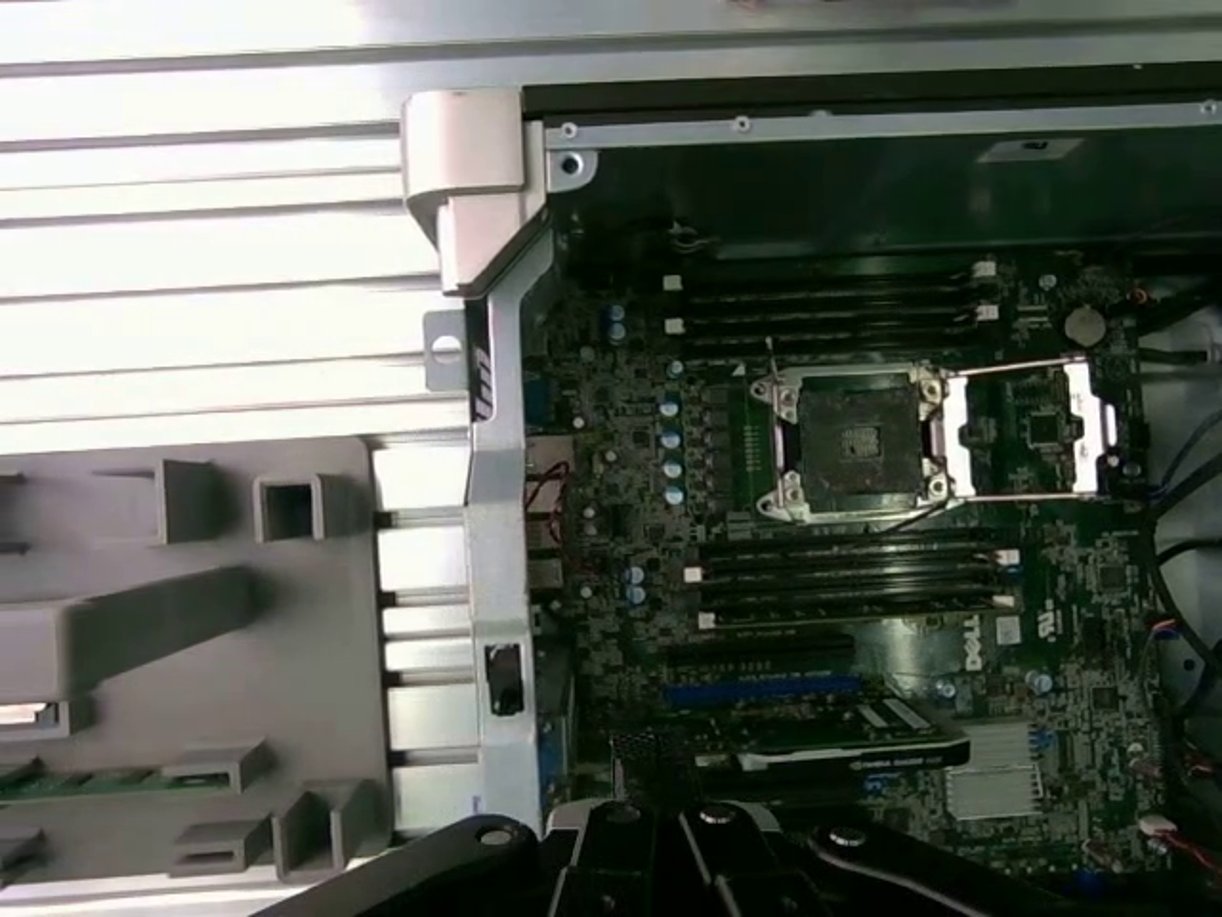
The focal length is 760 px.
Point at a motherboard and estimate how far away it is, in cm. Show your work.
Location: (833, 495)
Endpoints: (838, 262), (846, 803)
Size in the image = sqrt((846 - 838)^2 + (803 - 262)^2) = 541 px
Physical size: about 25.9 cm
Depth = focal length * physical size / size in the image = 760 * 25.9 / 541 = 36.4 cm
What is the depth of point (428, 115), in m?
0.215
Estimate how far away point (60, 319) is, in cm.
38.0
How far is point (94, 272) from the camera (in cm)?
38.1
